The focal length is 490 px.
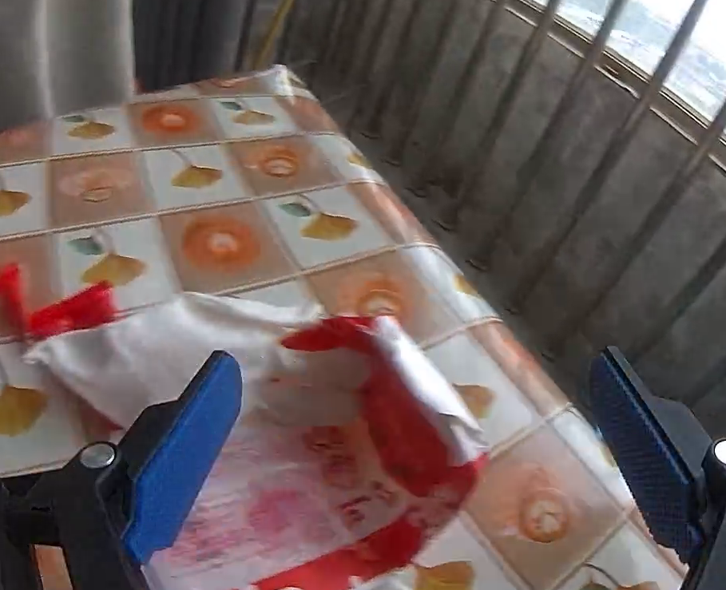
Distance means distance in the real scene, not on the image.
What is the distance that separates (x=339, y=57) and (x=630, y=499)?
66.09 inches

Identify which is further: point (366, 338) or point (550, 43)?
point (550, 43)

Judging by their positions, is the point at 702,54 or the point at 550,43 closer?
the point at 702,54

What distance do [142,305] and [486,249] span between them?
1007 mm

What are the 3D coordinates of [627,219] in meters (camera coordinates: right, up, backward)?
(0.583, 0.156, -0.966)

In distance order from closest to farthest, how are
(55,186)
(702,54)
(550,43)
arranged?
1. (55,186)
2. (702,54)
3. (550,43)

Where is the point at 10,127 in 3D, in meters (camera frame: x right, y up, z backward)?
(-0.607, 0.251, -0.638)

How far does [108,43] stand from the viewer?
671mm

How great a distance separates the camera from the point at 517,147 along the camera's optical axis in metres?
1.10

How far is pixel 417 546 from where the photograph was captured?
0.806 feet

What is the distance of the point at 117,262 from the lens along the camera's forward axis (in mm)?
345

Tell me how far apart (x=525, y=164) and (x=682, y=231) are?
0.39m

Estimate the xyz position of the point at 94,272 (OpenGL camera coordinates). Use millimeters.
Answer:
(-203, 10, -332)

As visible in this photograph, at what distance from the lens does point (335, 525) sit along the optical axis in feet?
0.85

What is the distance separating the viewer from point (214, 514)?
0.24 metres

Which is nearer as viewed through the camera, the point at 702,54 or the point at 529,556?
the point at 529,556

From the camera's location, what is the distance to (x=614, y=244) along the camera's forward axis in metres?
1.01

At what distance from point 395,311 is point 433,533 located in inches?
7.40

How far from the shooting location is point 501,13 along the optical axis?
1001mm

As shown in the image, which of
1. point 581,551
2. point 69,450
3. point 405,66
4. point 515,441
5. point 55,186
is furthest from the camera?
point 405,66

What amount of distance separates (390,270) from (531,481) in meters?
0.21

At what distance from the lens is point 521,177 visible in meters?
1.05

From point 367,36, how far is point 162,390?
1.52 meters
